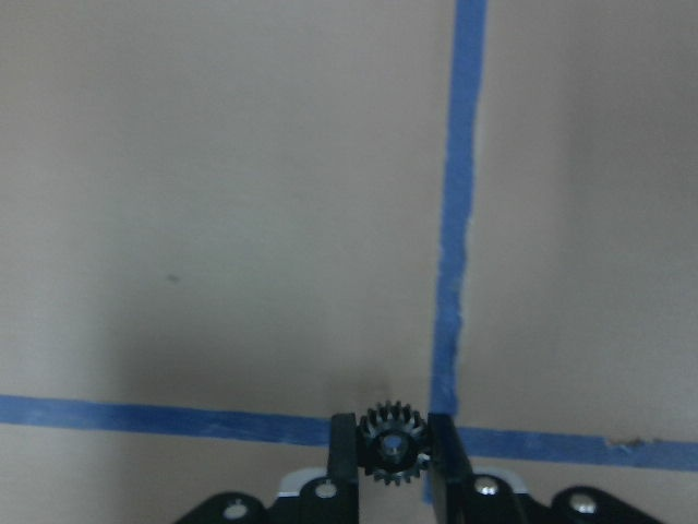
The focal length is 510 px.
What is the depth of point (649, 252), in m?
0.17
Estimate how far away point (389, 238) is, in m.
0.17
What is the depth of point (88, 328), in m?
0.17
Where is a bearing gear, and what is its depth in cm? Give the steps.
Position in the image: (394, 430)
Edge pixels: (390, 401), (399, 484)
Span in the image = √((399 - 390)² + (484 - 401)²) = 83 px
Actual span ≈ 2.4 cm
Depth = focal length · actual span / span in the image = 510 · 2.4 / 83 = 14.7 cm
